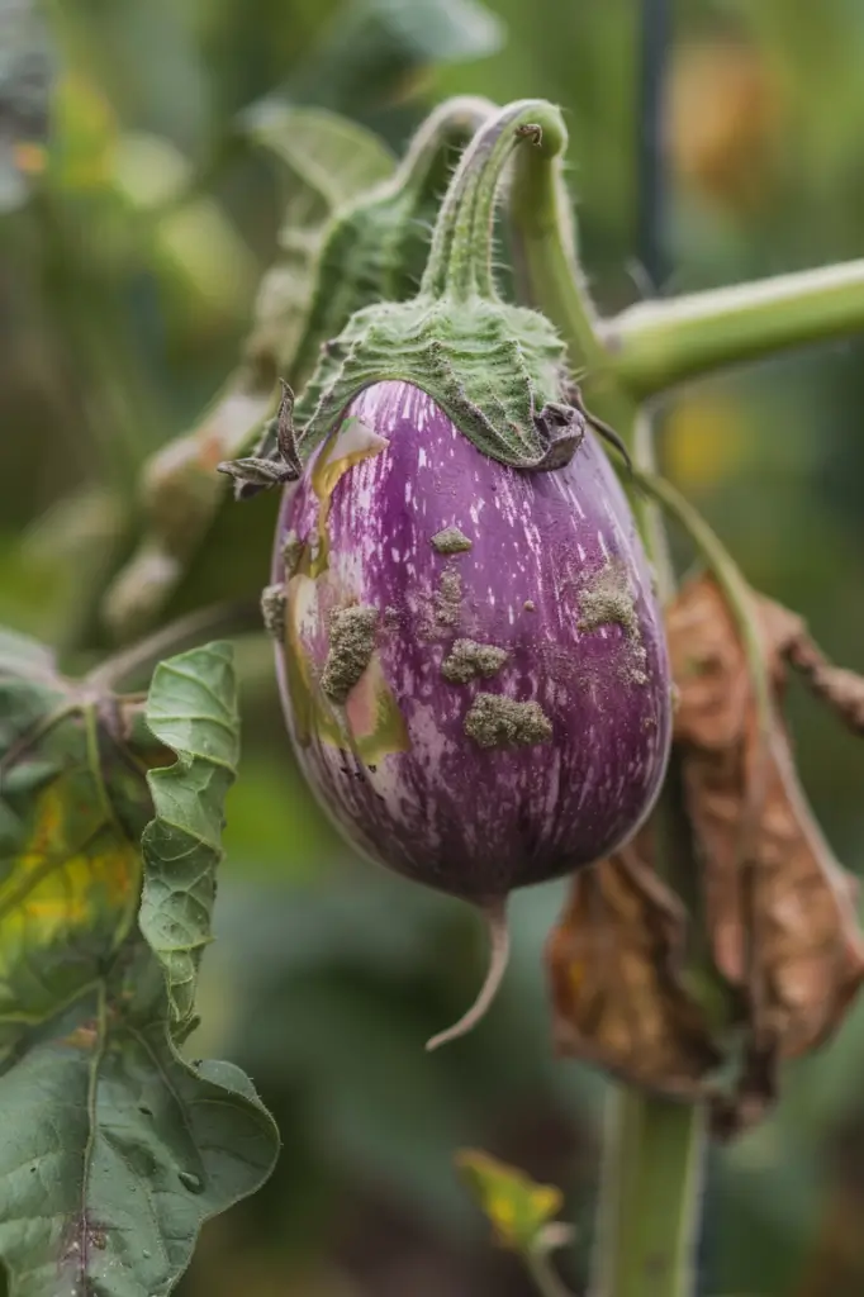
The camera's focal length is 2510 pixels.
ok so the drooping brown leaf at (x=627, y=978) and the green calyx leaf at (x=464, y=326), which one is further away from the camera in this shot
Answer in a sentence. Between the drooping brown leaf at (x=627, y=978) and the green calyx leaf at (x=464, y=326), the more distant from the lens is the drooping brown leaf.
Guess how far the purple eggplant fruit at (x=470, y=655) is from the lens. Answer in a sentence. Looking through the camera, the purple eggplant fruit at (x=470, y=655) is about 16.0 inches away.
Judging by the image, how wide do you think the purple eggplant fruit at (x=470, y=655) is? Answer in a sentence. The purple eggplant fruit at (x=470, y=655) has a width of 2.5 inches.
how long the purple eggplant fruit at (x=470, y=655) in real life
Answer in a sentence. Physically, the purple eggplant fruit at (x=470, y=655) is about 4.0 inches in length.
